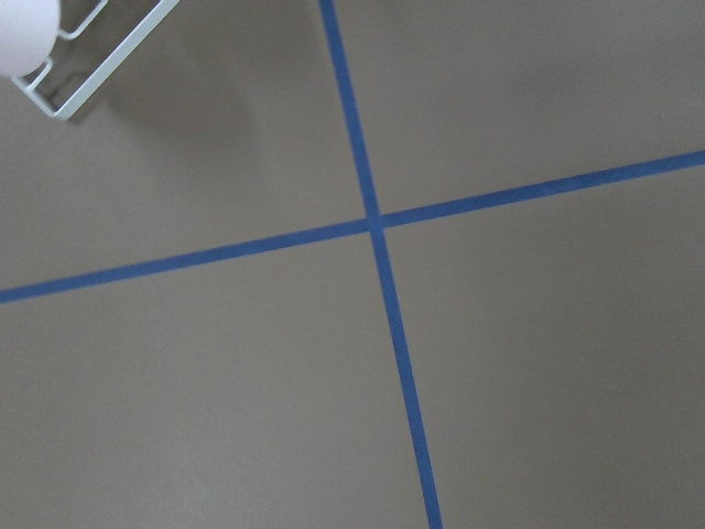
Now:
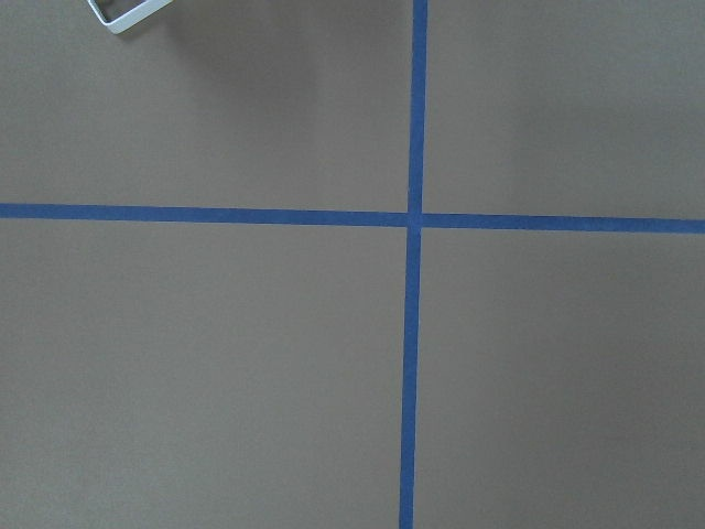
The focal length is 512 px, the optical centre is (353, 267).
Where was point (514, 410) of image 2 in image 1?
[514, 382]
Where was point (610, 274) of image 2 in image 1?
[578, 231]
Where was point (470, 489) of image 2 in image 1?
[489, 467]
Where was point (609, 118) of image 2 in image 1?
[541, 80]
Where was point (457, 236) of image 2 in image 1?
[419, 229]
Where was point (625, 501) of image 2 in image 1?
[646, 449]
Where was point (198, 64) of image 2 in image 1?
[144, 128]
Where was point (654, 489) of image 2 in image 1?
[674, 432]
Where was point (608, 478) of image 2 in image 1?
[624, 430]
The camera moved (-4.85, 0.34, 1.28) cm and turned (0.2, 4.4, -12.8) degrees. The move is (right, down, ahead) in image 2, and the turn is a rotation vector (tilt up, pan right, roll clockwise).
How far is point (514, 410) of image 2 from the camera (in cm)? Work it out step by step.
In image 1: (514, 382)
Lens distortion: small
With the camera's turn undone = (514, 382) rotated by (-0.2, -4.4, 12.8) degrees = (443, 410)
Disparity in x = 443 - 514 = -71 px
Pixels from centre = 443 - 353 = 90 px
Depth = (focal length · move right - pixels from centre · move ahead) / disparity = (512 · (-4.85) - 90 · 1.28) / (-71) = (-2483.2 - 115.2) / (-71) = -2598.4 / (-71) = 36.6 cm
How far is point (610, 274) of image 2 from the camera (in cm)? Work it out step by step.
In image 1: (578, 231)
Lens distortion: small
With the camera's turn undone = (578, 231) rotated by (-0.2, -4.4, 12.8) degrees = (535, 279)
Disparity in x = 535 - 610 = -75 px
Pixels from centre = 535 - 353 = 182 px
Depth = (focal length · move right - pixels from centre · move ahead) / disparity = (512 · (-4.85) - 182 · 1.28) / (-75) = (-2483.2 - 232.96) / (-75) = -2716.16 / (-75) = 36.2 cm
